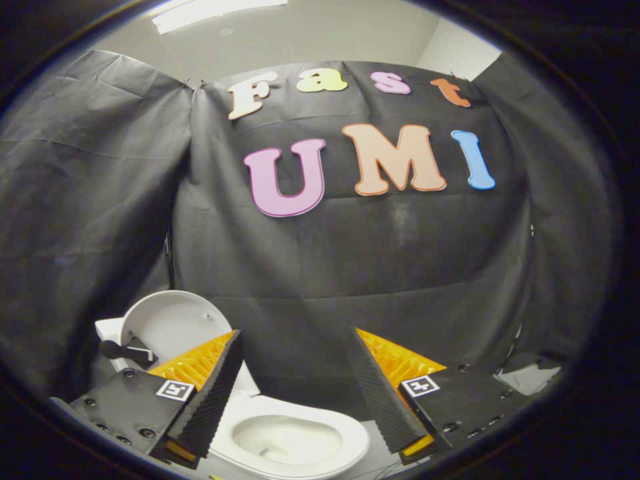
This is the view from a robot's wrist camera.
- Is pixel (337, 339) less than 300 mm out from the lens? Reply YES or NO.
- NO
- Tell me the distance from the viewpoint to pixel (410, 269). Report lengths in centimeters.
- ~66.2 cm
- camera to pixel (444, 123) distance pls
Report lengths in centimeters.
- ~67.3 cm
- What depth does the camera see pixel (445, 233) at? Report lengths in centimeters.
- ~65.7 cm
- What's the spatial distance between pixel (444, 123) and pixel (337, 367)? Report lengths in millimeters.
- ~1164 mm
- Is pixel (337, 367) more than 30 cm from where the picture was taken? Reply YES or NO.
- YES
